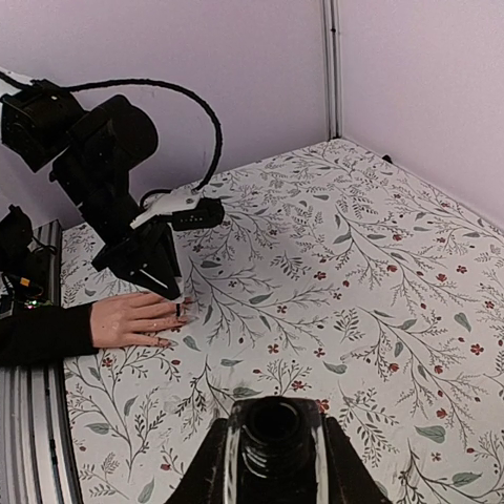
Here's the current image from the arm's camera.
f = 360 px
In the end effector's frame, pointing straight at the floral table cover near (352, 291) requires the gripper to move down.
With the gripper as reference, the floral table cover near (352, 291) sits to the right.
